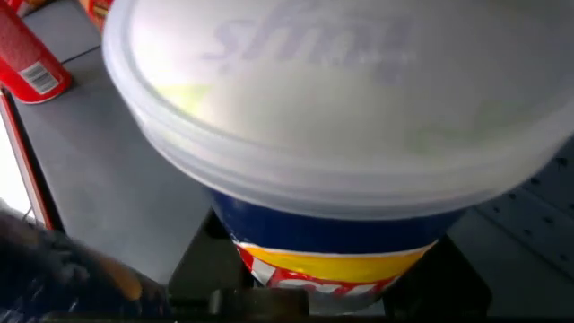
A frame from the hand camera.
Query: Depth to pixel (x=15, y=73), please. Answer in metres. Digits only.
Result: 0.327
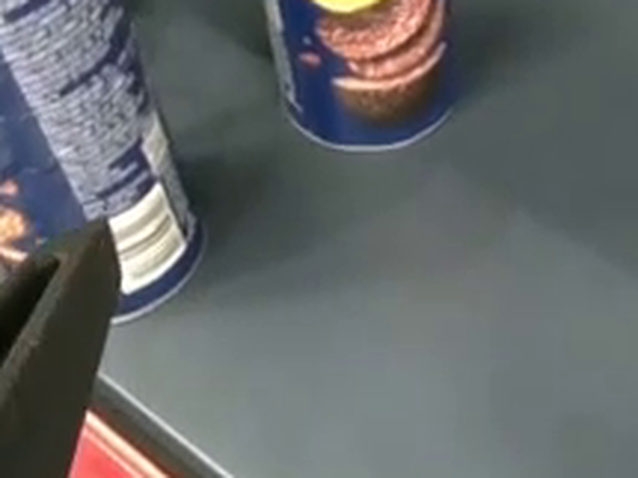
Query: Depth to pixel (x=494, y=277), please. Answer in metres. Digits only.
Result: 0.297
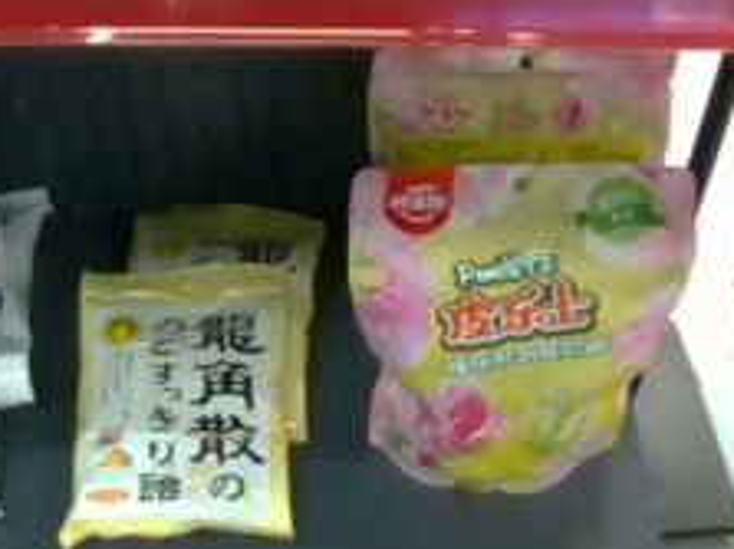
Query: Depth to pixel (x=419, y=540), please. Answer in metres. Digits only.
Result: 0.604
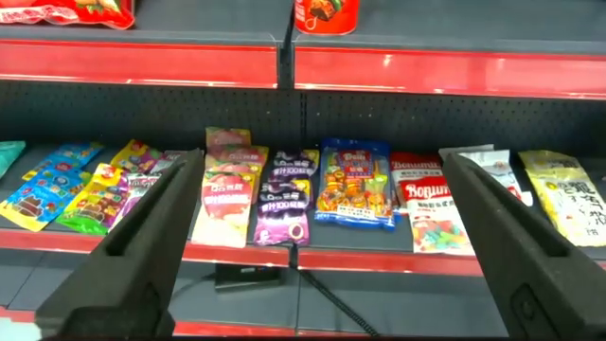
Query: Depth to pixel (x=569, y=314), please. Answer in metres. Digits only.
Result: 0.067
